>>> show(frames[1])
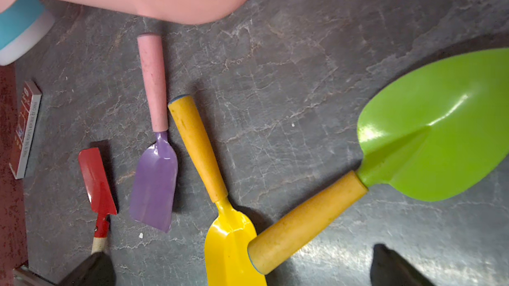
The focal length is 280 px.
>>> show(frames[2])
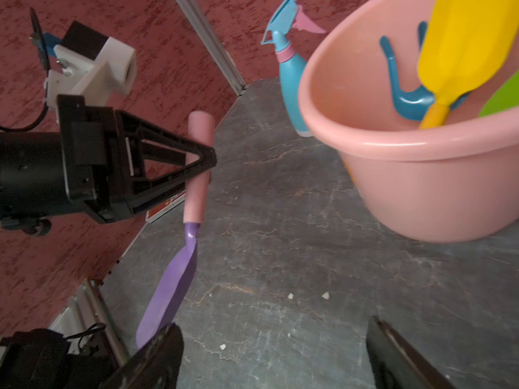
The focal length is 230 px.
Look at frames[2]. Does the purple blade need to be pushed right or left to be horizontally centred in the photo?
right
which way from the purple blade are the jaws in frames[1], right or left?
right
